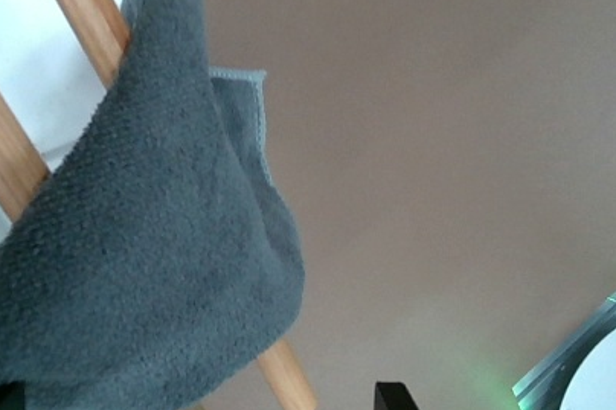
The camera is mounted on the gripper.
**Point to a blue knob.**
Not in frame.

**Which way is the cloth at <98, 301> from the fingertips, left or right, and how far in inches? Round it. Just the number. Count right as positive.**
-1

